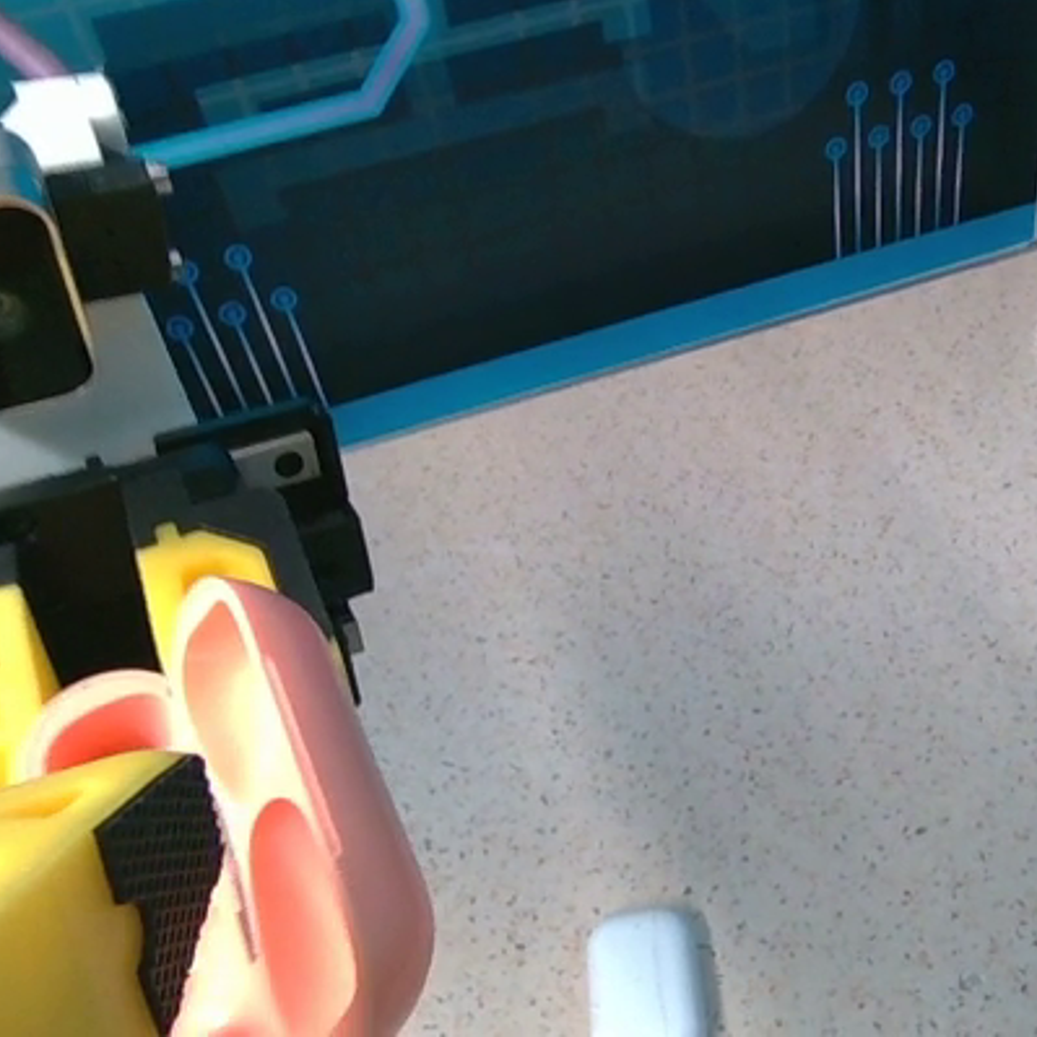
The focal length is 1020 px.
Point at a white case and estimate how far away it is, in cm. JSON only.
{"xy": [656, 983], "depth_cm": 38.8}
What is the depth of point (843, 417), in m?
0.675
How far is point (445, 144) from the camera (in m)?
0.697
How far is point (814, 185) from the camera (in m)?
0.809
